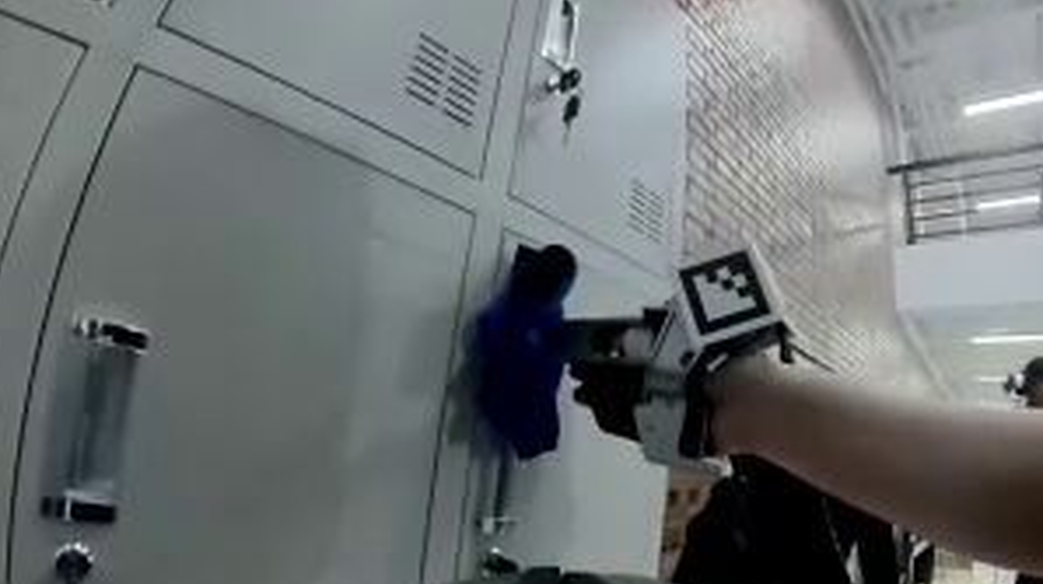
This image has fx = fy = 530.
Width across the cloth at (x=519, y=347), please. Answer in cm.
Roughly 7.5 cm.

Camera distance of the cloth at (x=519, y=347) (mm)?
Depth: 408 mm.

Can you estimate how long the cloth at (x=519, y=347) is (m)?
Roughly 0.169 m at its longest.

